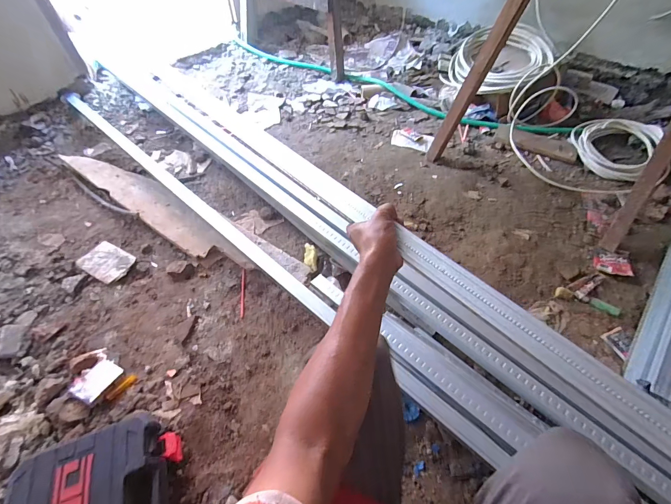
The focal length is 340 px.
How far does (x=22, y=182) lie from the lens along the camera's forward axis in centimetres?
115.7

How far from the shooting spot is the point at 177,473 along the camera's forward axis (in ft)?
2.112

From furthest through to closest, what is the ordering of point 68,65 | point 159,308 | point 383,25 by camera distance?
point 383,25 > point 68,65 > point 159,308

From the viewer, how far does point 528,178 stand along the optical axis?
1.163 meters

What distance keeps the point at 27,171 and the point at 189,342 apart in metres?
0.983

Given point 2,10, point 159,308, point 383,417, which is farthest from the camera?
point 2,10

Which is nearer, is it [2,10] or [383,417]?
[383,417]

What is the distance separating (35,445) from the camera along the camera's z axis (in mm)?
666

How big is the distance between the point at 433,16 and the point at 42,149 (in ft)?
6.480

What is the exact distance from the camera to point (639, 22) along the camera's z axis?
4.308 ft

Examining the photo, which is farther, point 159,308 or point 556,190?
point 556,190

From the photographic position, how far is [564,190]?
1.128 meters

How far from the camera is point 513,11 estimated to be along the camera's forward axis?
0.871 metres

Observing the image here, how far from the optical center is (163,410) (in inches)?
27.70

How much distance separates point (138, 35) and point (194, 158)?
0.821 meters

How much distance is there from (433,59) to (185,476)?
193.4 centimetres

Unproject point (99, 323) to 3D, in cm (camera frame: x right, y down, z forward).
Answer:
(-59.3, 18.0, 84.7)

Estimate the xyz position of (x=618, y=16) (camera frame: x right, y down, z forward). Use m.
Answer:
(1.150, -0.955, 1.369)

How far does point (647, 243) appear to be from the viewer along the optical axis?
3.147 ft

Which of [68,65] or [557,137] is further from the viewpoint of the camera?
[68,65]

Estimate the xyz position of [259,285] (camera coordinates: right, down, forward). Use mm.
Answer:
(-211, 94, 936)

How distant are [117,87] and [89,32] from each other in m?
0.222

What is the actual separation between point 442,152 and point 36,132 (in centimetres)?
158.3
